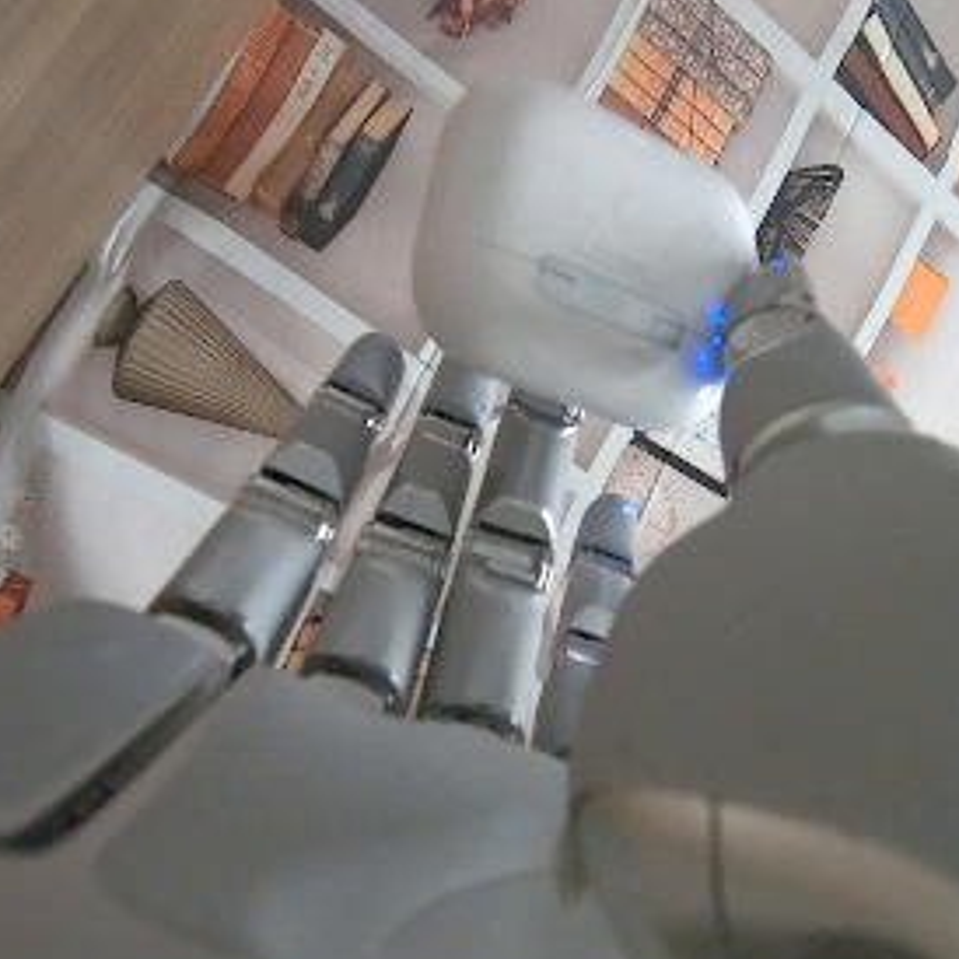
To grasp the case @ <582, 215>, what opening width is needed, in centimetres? About 5.0 centimetres
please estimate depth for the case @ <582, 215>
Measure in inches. About 4.8 inches
